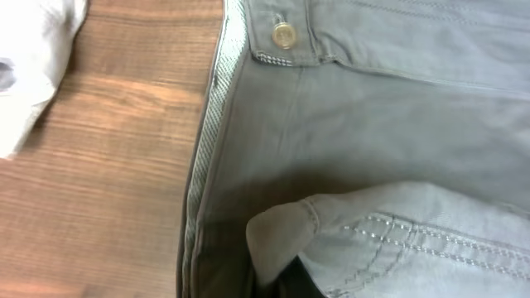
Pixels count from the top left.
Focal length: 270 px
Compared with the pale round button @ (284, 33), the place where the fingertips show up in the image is lower.
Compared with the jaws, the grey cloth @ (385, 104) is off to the right.
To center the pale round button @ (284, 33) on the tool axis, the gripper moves 13 mm right and 63 mm up.
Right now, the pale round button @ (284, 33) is 143 mm from the gripper tips.
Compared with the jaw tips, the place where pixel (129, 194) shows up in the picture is higher.
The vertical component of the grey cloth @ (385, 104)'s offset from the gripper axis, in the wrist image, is 16 mm up.
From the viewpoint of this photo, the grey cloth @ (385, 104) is 196 mm away.
